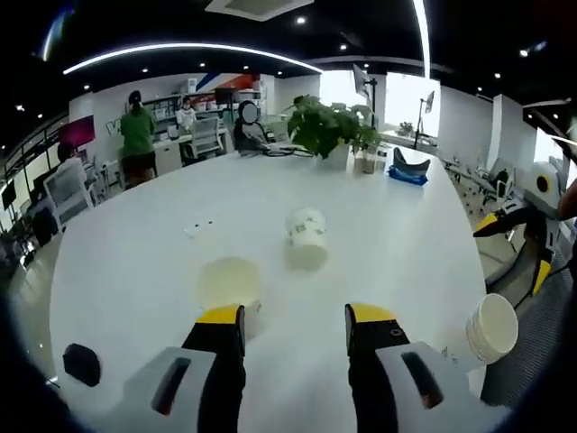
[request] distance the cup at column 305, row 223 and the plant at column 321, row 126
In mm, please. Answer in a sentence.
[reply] The Euclidean distance from the cup at column 305, row 223 to the plant at column 321, row 126 measures 482 mm.
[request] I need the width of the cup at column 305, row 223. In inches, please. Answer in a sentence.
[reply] For the cup at column 305, row 223, the width is 2.2 in.
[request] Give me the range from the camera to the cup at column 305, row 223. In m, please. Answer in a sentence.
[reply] From the lens, the cup at column 305, row 223 is about 0.297 m away.
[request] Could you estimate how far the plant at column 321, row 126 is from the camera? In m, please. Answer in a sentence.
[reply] The estimated depth of the plant at column 321, row 126 from the camera is 0.633 m.
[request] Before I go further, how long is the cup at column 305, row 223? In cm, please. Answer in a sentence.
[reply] In the real world, the longest dimension of the cup at column 305, row 223 is about 9.8 cm.
